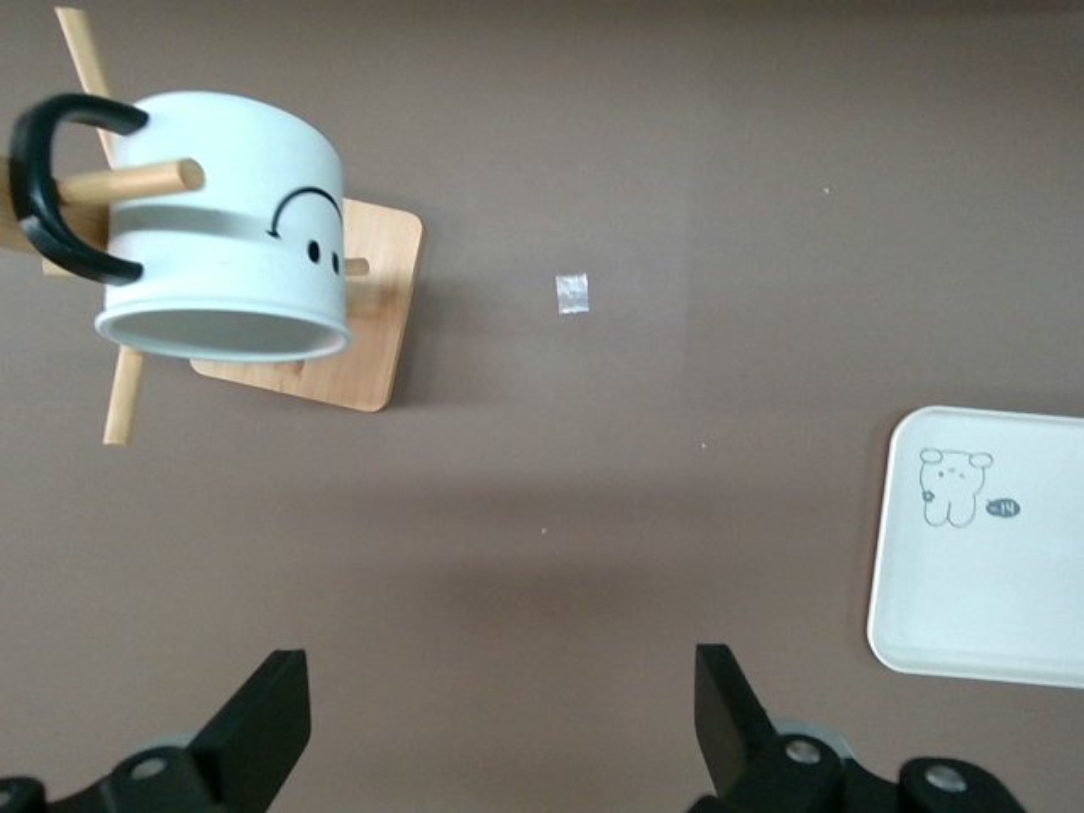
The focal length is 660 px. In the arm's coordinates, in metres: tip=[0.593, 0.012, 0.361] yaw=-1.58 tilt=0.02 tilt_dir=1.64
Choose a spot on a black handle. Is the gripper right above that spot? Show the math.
Black handle: at (36, 199)
Going straight down, the gripper lands at: (543, 450)
Error right in the picture ~ -0.146 m
Error up in the picture ~ 0.129 m
Picture right, in the arm's axes = (cos(yaw), sin(yaw)) = (cos(-1.58), sin(-1.58)) = (-0.009, -1.000)
Picture up, in the arm's axes = (-sin(yaw), cos(yaw)) = (1.000, -0.009)
Move = error right * picture right + error up * picture up = -0.146 * (-0.009, -1.000) + 0.129 * (1.000, -0.009) = (0.130, 0.145) m
New position = tip + move = (0.593, 0.012) + (0.130, 0.145) = (0.723, 0.157) m
Distance to move = sqrt(0.130**2 + 0.145**2) = 0.195 m
Lined up (within 0.02 m)? 0.195 >= 0.02, so no
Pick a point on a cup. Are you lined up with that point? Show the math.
Cup: at (221, 271)
Going straight down, the gripper lands at: (543, 450)
Error right in the picture ~ -0.106 m
Error up in the picture ~ 0.109 m
Picture right, in the arm's axes = (cos(yaw), sin(yaw)) = (cos(-1.58), sin(-1.58)) = (-0.009, -1.000)
Picture up, in the arm's axes = (-sin(yaw), cos(yaw)) = (1.000, -0.009)
Move = error right * picture right + error up * picture up = -0.106 * (-0.009, -1.000) + 0.109 * (1.000, -0.009) = (0.110, 0.105) m
New position = tip + move = (0.593, 0.012) + (0.110, 0.105) = (0.703, 0.117) m
Distance to move = sqrt(0.110**2 + 0.105**2) = 0.152 m
Lined up (within 0.02 m)? 0.152 >= 0.02, so no
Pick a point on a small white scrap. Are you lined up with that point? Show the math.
Small white scrap: at (573, 300)
Going straight down, the gripper lands at: (543, 450)
Error right in the picture ~ 0.027 m
Error up in the picture ~ 0.119 m
Picture right, in the arm's axes = (cos(yaw), sin(yaw)) = (cos(-1.58), sin(-1.58)) = (-0.009, -1.000)
Picture up, in the arm's axes = (-sin(yaw), cos(yaw)) = (1.000, -0.009)
Move = error right * picture right + error up * picture up = 0.027 * (-0.009, -1.000) + 0.119 * (1.000, -0.009) = (0.119, -0.028) m
New position = tip + move = (0.593, 0.012) + (0.119, -0.028) = (0.712, -0.016) m
Distance to move = sqrt(0.119**2 + (-0.028)**2) = 0.122 m
Lined up (within 0.02 m)? 0.122 >= 0.02, so no
